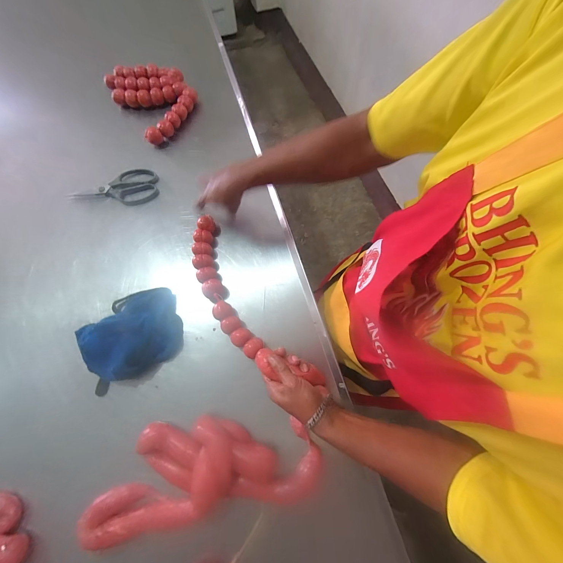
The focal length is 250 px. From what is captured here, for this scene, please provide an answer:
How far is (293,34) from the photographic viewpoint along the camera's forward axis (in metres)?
1.907

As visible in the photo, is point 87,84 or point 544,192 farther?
point 87,84

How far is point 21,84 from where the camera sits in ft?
4.565

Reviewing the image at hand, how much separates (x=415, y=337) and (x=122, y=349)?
448 millimetres

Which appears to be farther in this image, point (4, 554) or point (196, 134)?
point (196, 134)

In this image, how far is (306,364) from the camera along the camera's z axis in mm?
415

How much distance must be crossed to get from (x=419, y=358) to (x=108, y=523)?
19.76 inches

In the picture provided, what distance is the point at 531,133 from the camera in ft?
0.522

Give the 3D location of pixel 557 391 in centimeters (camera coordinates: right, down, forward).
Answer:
(16.3, 6.5, 14.9)

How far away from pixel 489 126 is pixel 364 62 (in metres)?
1.370

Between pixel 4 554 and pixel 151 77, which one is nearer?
pixel 4 554

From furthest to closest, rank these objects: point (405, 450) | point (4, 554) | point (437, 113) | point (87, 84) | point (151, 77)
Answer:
point (87, 84)
point (151, 77)
point (4, 554)
point (405, 450)
point (437, 113)

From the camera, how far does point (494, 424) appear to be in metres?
0.183

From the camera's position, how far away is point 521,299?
16.0 cm

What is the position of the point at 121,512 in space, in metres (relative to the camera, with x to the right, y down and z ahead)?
(-0.244, 0.351, 0.383)

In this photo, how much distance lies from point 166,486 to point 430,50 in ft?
5.505

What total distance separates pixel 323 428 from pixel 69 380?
46.2 cm

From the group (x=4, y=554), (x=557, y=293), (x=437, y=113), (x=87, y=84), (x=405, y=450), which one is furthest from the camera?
(x=87, y=84)

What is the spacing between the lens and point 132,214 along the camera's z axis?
0.579 m

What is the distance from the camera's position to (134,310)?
0.461 metres

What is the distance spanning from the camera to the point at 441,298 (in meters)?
0.245

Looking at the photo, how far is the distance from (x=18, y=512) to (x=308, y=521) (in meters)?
0.501

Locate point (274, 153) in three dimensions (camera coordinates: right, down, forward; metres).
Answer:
(-0.011, -0.204, 0.402)
